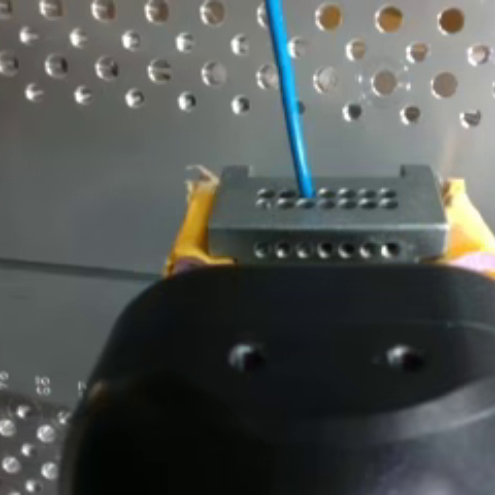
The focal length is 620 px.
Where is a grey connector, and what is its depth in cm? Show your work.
Pixel: (324, 211)
Edge pixels: (211, 214), (444, 214)
Apparent size = 444 − 211 = 233 px
Actual size ≈ 4.3 cm
Depth = focal length × actual size ÷ apparent size = 620 × 4.3 ÷ 233 = 11.4 cm
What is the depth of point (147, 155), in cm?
23.2
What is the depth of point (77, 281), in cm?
25.4
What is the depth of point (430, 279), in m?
0.079
